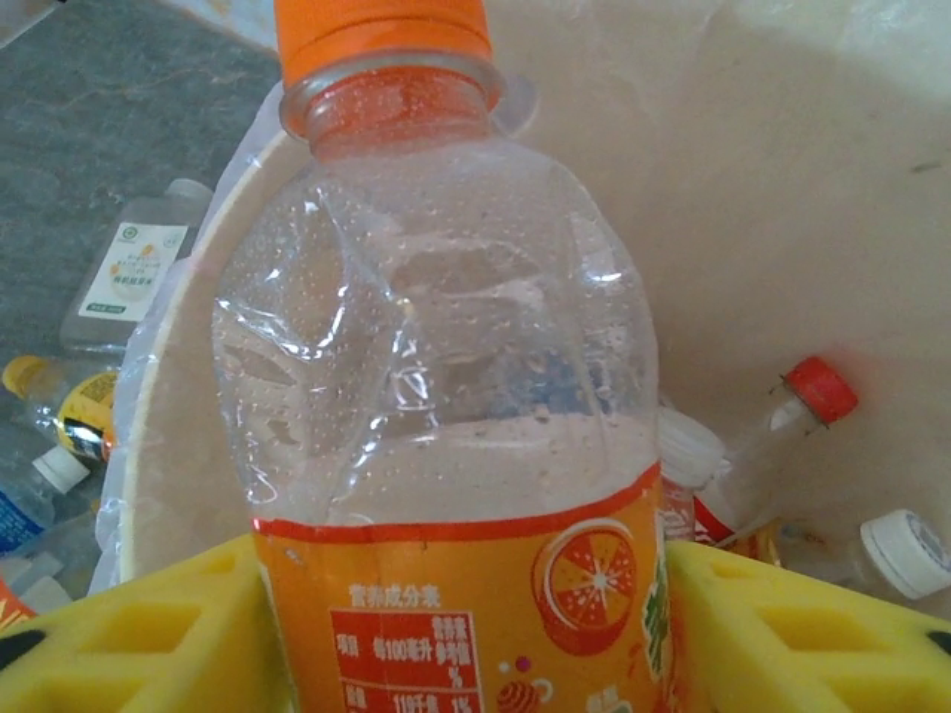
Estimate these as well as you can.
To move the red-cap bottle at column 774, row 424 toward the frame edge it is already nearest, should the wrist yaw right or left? left
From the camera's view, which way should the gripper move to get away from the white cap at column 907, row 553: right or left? left
